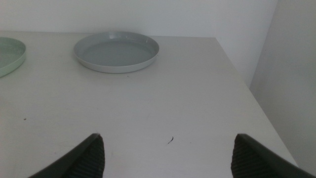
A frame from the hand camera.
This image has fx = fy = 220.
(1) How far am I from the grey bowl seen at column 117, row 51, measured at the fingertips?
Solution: 440 millimeters
